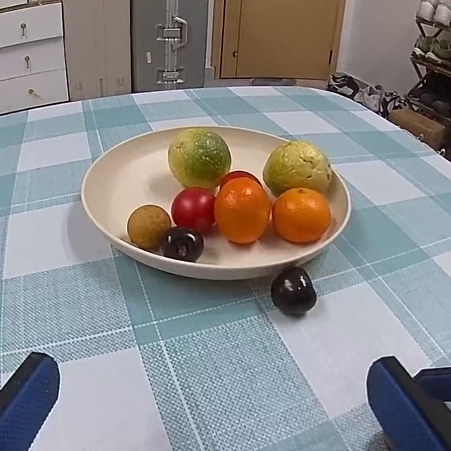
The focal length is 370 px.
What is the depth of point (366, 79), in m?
2.13
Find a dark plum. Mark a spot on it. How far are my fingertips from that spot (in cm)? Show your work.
Where the fingertips would meet: pixel (211, 345), depth ≈ 13.1 cm
Dark plum: pixel (182, 244), depth ≈ 21.6 cm
Forward = object depth - fingertip depth = 21.6 - 13.1 = 8.5 cm
Right of the fingertips ≈ -1.7 cm
Down from the fingertips ≈ -3.8 cm
Distance = sqrt(forward^2 + right^2 + down^2) = sqrt(8.5^2 + (-1.7)^2 + (-3.8)^2) = 9.5 cm
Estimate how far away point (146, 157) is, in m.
0.32
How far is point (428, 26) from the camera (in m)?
1.40
